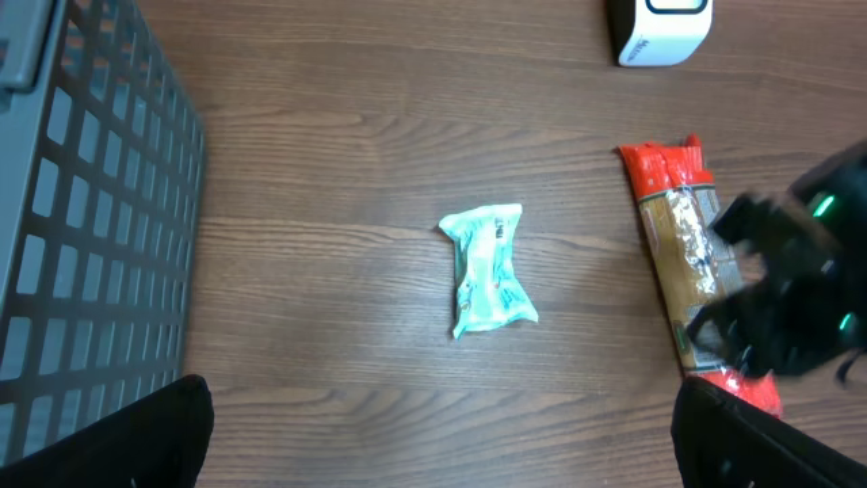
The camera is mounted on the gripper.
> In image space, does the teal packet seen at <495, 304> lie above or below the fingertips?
above
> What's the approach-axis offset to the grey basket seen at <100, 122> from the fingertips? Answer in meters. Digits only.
0.178
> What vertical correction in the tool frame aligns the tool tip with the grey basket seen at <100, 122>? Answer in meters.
up by 0.027
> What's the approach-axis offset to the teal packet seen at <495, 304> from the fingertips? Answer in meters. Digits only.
0.285
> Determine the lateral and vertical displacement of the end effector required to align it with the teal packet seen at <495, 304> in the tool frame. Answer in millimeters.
right by 56, down by 165
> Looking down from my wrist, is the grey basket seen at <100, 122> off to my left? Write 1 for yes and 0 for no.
1
